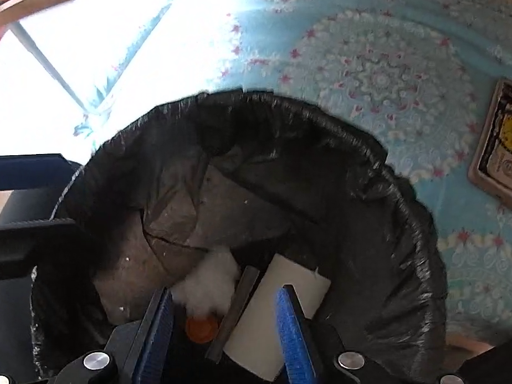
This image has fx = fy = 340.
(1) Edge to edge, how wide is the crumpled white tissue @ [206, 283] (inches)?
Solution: That'd be about 2.4 inches.
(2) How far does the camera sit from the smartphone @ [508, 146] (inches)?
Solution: Roughly 10.0 inches.
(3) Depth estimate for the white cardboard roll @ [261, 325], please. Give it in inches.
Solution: It's roughly 10.7 inches from the lens.
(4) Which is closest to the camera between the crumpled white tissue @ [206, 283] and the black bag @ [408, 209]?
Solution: The black bag is nearer.
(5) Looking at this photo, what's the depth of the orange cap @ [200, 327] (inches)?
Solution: It's 11.6 inches away.
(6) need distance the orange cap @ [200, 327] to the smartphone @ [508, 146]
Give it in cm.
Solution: Close to 35.4 centimeters.
